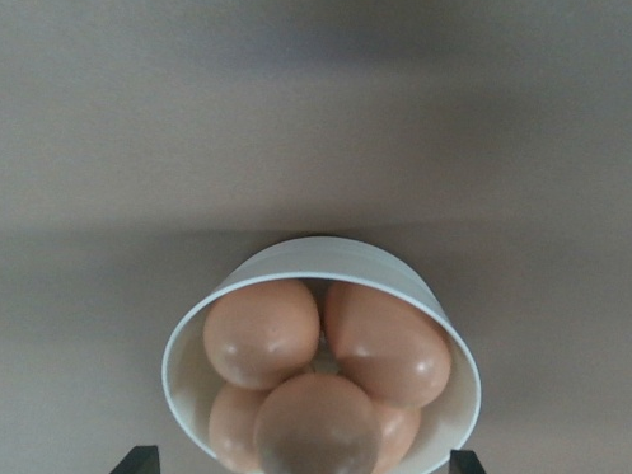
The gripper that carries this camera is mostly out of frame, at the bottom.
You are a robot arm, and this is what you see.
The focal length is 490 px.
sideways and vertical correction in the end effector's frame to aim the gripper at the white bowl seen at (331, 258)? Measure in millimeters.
Move 7 millimeters to the right and 66 millimeters up.
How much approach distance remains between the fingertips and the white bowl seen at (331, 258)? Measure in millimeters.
21 millimeters more.
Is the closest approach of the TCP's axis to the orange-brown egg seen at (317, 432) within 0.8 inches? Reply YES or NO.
YES.
